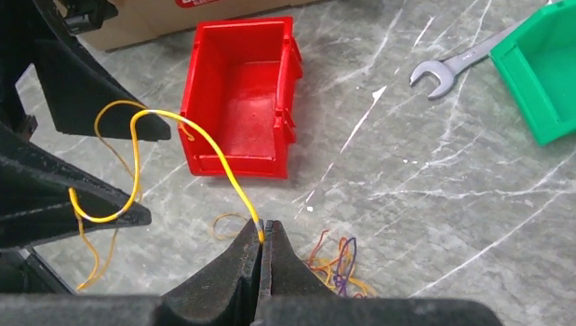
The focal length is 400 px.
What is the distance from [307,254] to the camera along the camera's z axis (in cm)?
45.4

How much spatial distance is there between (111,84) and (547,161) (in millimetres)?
429

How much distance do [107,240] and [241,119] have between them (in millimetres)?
234

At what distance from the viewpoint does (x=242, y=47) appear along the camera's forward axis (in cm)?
51.3

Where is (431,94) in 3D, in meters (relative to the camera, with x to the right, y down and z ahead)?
(0.167, -0.079, 0.476)

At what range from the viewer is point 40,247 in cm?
53.4

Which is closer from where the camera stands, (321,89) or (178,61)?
(321,89)

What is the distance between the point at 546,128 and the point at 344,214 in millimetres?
221

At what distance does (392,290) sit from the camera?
0.423 m

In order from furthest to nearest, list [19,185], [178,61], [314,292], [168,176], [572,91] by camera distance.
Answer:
[178,61]
[168,176]
[572,91]
[19,185]
[314,292]

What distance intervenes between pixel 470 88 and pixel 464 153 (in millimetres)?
80

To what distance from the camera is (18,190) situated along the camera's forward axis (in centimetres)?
19.5

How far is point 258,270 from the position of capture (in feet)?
0.309

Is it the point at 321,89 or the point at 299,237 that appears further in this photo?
the point at 321,89

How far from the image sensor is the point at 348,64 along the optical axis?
0.520m

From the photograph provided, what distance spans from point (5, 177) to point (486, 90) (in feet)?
1.537

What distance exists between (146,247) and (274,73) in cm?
27.6

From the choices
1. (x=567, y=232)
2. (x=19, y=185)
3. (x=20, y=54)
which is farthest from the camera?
(x=567, y=232)

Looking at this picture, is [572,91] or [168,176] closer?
[572,91]

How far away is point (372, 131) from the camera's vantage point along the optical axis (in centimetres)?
48.4

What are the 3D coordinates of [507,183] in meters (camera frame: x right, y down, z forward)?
(0.234, 0.022, 0.433)

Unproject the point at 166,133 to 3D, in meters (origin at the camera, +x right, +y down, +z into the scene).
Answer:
(-0.085, -0.020, 0.281)

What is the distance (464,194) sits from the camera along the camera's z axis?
439mm
